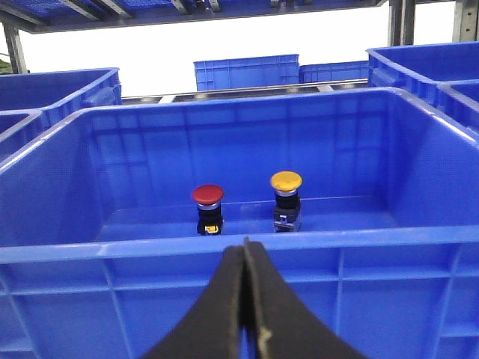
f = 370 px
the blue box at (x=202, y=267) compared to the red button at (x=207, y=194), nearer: the blue box
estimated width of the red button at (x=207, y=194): 0.038 m
